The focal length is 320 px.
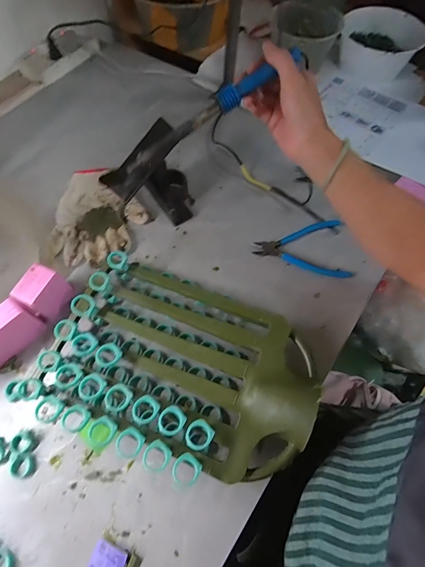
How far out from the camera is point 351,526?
0.308m

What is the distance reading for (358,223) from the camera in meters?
0.415

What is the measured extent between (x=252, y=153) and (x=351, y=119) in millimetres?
225

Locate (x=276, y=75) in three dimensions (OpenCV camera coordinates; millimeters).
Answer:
(76, -248, 381)

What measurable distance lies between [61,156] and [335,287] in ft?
1.938

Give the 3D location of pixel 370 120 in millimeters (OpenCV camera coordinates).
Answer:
(313, -321, 632)

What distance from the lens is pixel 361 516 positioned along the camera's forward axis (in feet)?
1.008

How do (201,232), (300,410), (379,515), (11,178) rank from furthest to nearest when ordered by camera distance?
1. (11,178)
2. (201,232)
3. (300,410)
4. (379,515)

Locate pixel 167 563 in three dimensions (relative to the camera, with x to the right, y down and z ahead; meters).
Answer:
(-0.049, 0.299, 0.341)

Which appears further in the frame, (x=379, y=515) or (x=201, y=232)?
(x=201, y=232)

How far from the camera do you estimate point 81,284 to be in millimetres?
494

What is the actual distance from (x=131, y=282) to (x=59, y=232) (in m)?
0.162

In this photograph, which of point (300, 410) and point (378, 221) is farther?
point (378, 221)

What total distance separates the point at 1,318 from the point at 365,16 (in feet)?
2.949

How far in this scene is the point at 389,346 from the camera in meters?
0.969

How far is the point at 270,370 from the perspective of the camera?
370 mm

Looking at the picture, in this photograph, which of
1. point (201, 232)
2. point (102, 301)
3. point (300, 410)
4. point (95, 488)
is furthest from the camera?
point (201, 232)

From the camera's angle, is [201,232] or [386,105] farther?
[386,105]

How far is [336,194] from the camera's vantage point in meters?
0.406

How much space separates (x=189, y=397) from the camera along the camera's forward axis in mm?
412

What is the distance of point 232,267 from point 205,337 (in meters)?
0.125

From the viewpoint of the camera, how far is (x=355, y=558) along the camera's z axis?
0.282m

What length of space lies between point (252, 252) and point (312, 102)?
8.69 inches
